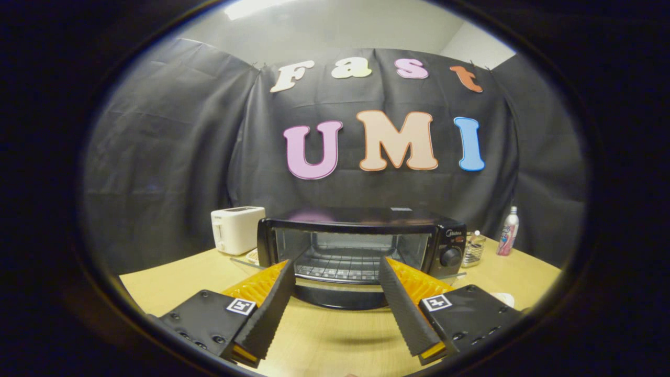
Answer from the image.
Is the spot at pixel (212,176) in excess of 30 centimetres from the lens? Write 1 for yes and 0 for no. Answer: 1
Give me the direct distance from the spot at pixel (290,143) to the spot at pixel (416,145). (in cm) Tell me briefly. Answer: Approximately 59 centimetres.
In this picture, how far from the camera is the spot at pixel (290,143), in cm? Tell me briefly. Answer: Somewhere near 79 centimetres.
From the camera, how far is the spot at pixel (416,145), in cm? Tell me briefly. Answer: Depth: 66 centimetres.
